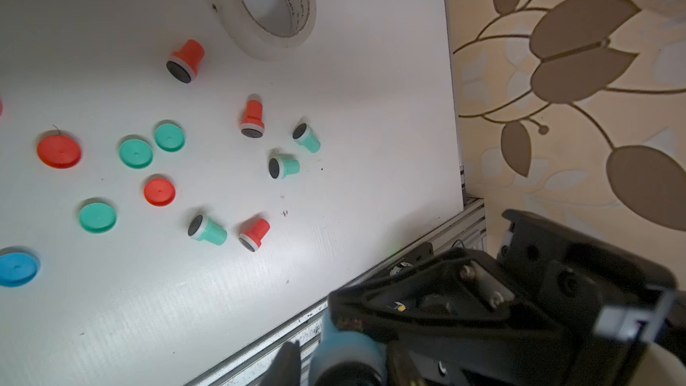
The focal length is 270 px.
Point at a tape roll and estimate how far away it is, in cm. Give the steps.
Pixel: (265, 44)
Opposite edges: (218, 13), (315, 13)
Span in pixels = 315 − 218 = 97 px
Actual span ≈ 10.3 cm
Distance = focal length × actual span ÷ span in pixels = 270 × 10.3 ÷ 97 = 28.7 cm
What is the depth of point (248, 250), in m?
0.329
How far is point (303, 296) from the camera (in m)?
0.380
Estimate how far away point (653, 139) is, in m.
0.403
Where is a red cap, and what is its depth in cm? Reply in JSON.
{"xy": [57, 149], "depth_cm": 22.6}
